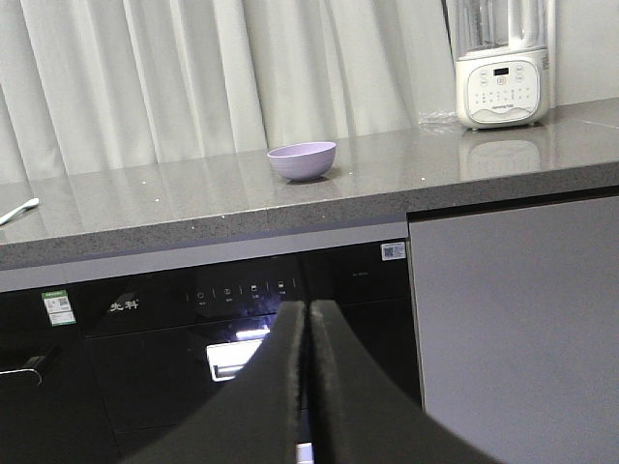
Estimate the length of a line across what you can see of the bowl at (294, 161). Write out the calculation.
True size ~ 11.5 cm
Edges: (271, 163), (333, 159)
Apparent size = sqrt((333 - 271)**2 + (163 - 159)**2) = 62 px
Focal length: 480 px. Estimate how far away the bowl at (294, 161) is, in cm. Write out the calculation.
Distance from the camera = focal length * true size / apparent size = 480 * 11.5 / 62 = 89.0 cm
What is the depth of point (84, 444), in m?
0.937
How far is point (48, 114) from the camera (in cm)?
137.9
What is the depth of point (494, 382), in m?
0.885
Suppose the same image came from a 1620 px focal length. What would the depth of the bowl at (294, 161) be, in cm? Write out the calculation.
Distance from the camera = focal length * true size / apparent size = 1620 * 11.5 / 62 = 300.5 cm
